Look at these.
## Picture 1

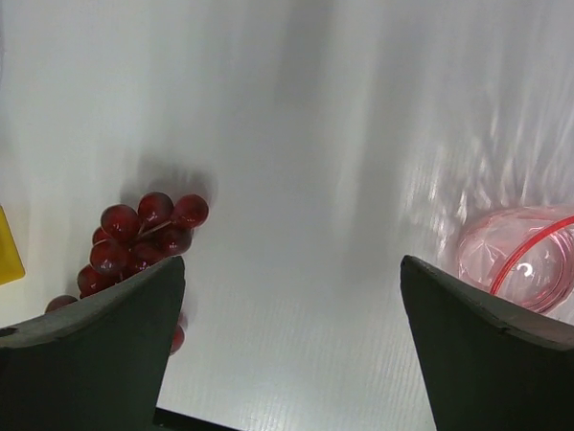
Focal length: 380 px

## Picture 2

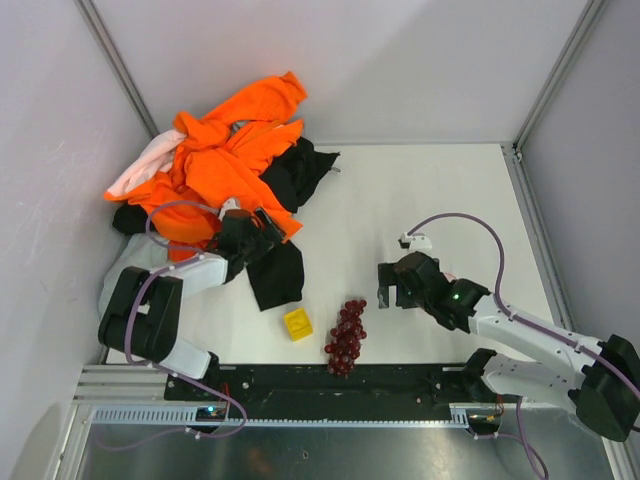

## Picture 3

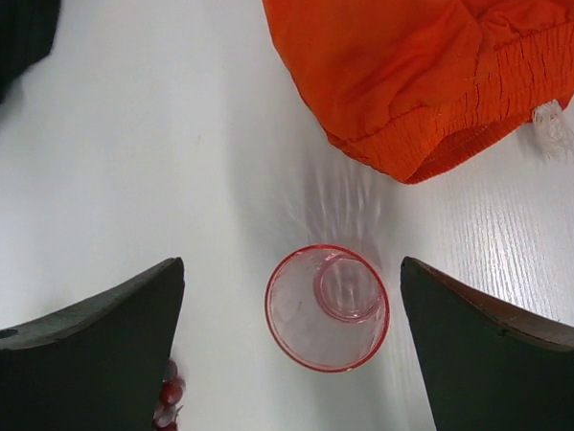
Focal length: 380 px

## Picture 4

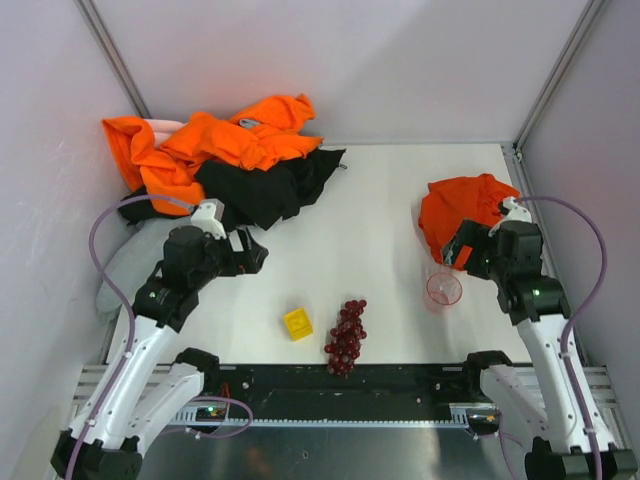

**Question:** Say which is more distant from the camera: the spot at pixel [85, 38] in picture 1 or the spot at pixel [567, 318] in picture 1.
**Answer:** The spot at pixel [85, 38] in picture 1

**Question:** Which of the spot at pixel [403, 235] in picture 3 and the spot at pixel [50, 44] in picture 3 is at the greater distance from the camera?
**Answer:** The spot at pixel [50, 44] in picture 3

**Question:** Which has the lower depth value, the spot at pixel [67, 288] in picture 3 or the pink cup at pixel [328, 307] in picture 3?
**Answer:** The pink cup at pixel [328, 307] in picture 3

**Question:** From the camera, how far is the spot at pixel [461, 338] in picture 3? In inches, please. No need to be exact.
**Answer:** Approximately 4 in

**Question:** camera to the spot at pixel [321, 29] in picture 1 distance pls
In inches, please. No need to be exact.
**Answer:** Approximately 8 in

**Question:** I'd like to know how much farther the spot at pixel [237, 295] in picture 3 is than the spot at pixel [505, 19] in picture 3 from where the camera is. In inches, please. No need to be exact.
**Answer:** Approximately 5 in

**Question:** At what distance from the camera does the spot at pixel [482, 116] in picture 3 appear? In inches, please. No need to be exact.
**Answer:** Approximately 10 in

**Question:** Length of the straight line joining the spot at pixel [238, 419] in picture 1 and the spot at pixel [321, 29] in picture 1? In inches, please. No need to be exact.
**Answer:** Approximately 10 in

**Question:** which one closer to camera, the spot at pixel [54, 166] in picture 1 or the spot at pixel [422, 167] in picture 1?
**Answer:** The spot at pixel [422, 167] in picture 1

